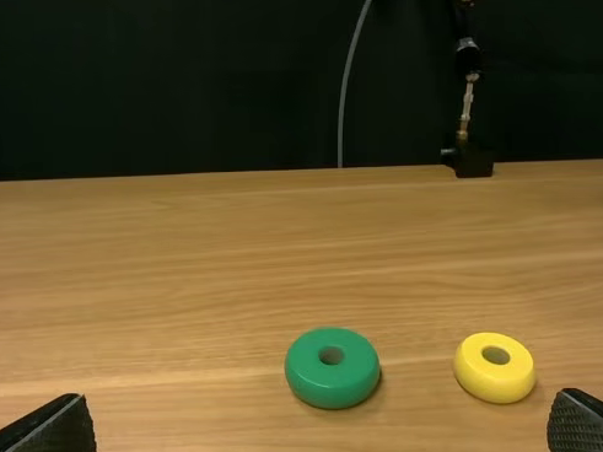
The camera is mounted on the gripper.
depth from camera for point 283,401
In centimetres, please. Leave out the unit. 28.3
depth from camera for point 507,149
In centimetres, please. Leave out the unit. 72.9
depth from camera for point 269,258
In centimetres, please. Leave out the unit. 42.7
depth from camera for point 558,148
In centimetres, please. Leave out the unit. 73.3
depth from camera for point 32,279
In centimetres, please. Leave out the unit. 40.0
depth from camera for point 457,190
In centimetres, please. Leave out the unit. 55.3
